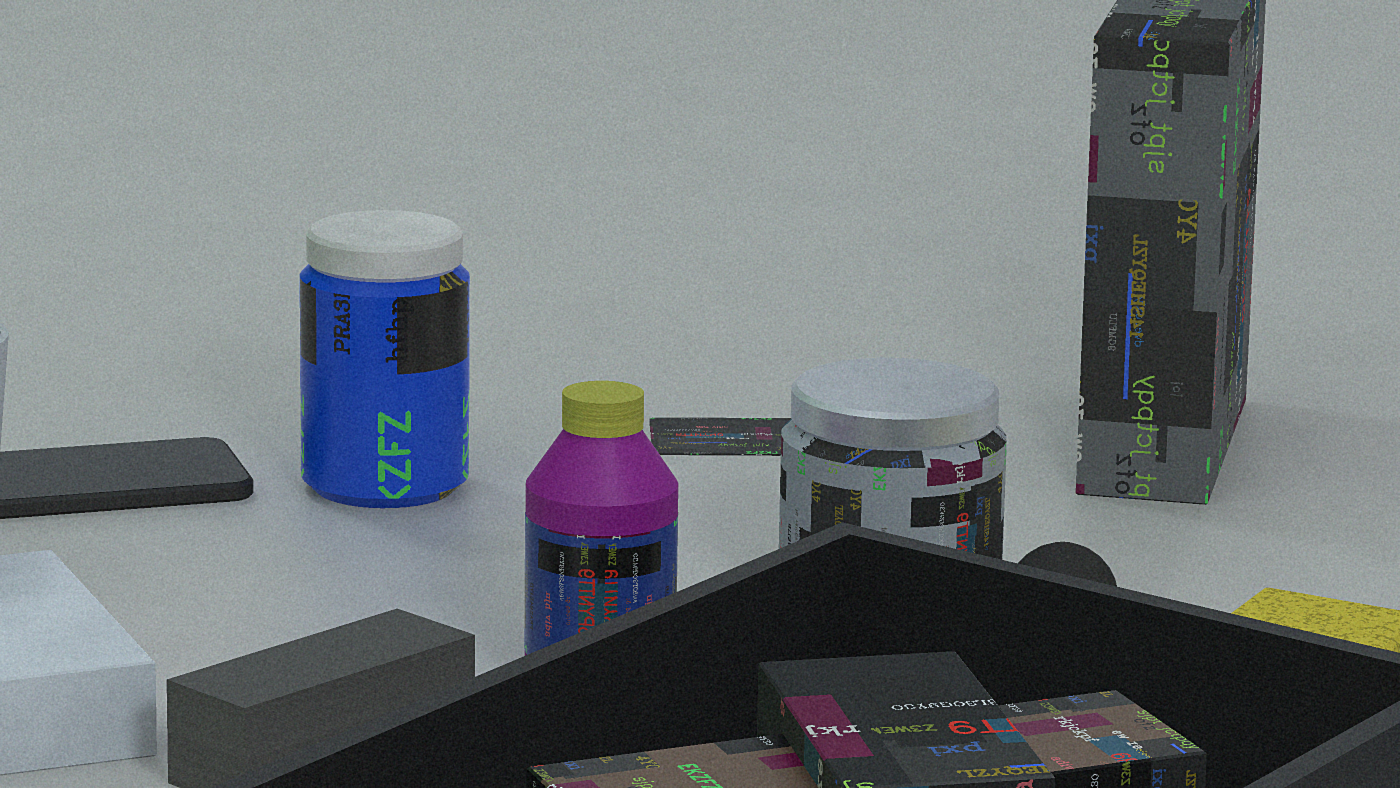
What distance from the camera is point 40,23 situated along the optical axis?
2939mm

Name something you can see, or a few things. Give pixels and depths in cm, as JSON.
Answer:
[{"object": "card", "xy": [717, 436], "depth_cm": 214.4}, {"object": "block", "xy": [306, 693], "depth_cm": 171.5}]

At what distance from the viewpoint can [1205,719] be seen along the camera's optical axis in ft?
5.58

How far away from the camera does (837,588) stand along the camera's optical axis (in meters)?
1.77

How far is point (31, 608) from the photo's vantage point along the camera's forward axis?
70.83 inches

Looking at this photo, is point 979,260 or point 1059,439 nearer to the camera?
point 1059,439

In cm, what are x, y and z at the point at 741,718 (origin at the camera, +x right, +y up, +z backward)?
(1.5, -11.4, -173.8)

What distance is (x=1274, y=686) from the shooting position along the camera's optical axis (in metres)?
1.68

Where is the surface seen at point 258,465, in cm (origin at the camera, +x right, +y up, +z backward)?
(-18.7, -3.0, -209.4)

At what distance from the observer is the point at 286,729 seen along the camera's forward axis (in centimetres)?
171.1

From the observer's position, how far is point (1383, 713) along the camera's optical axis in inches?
63.06

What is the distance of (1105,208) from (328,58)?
3.004 feet

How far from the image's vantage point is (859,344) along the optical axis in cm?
229.2

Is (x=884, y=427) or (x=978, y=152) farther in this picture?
(x=978, y=152)

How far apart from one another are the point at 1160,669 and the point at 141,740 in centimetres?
36.2

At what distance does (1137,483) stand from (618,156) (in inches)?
25.15

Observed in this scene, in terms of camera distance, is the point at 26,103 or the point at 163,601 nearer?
the point at 163,601

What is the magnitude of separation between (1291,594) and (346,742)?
1.468 ft
